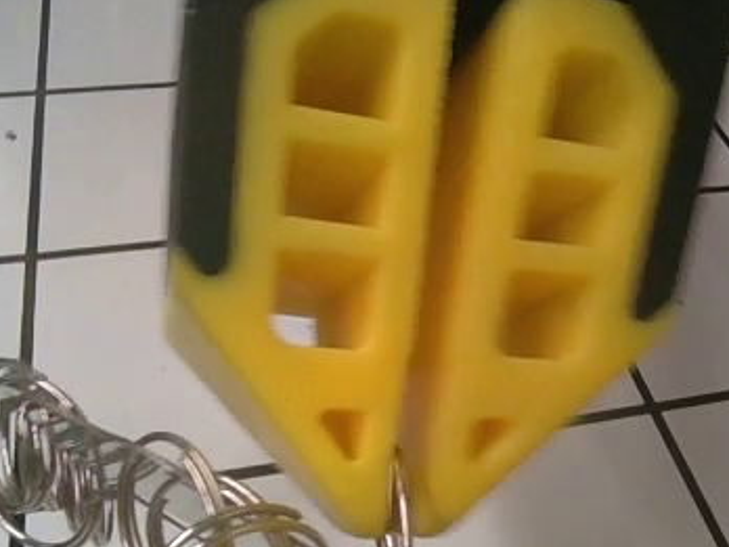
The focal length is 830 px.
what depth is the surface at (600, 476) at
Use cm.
25.4 centimetres
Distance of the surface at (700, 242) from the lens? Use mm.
330 millimetres
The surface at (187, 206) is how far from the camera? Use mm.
81 millimetres
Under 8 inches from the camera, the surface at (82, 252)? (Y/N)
N
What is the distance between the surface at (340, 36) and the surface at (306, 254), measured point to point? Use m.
0.022 metres
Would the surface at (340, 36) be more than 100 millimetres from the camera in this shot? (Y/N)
N
